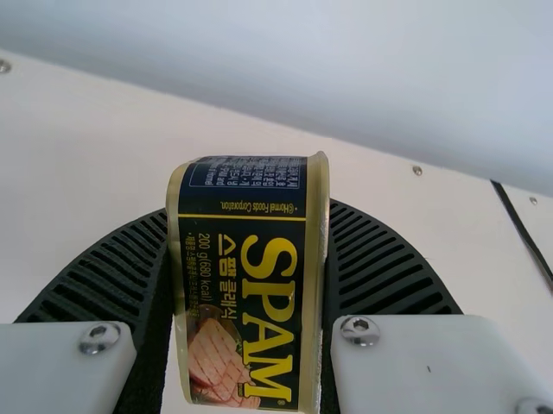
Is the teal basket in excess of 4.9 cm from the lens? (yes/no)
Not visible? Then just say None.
None
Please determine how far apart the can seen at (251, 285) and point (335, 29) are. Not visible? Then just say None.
31.7 cm
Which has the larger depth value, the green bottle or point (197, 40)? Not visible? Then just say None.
None
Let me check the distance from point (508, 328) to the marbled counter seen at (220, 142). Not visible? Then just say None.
None
